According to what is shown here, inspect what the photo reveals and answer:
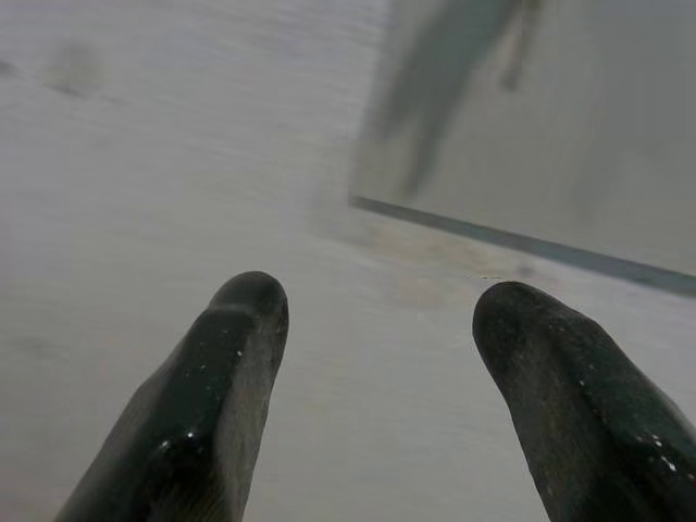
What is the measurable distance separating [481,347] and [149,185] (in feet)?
0.710

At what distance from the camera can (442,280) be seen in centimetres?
24.4

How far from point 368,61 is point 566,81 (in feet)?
0.280

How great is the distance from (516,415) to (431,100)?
154 mm

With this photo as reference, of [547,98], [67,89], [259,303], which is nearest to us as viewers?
[259,303]

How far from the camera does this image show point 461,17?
0.186 meters

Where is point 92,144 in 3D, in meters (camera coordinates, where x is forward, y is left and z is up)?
(0.247, 0.145, 0.064)

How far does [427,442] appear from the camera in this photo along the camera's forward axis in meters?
0.300

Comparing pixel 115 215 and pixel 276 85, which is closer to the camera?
pixel 276 85

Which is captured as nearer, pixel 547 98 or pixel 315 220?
pixel 547 98

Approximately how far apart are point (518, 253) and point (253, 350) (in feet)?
0.609

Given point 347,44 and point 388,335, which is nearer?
point 347,44

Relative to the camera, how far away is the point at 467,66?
0.633 feet

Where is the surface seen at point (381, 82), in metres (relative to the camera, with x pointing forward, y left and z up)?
(0.204, -0.013, 0.081)

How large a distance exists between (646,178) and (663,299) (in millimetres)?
67

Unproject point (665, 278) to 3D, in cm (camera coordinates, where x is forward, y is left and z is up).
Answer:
(22.1, -15.5, -1.0)

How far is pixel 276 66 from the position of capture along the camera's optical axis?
0.690ft

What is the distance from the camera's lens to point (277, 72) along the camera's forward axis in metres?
0.211

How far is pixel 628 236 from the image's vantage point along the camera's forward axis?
0.214 metres

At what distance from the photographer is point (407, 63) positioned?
0.198 m

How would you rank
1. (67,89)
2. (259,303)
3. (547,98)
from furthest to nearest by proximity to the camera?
1. (67,89)
2. (547,98)
3. (259,303)

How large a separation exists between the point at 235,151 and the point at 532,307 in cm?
18.7

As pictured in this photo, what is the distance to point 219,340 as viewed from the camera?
0.070 metres
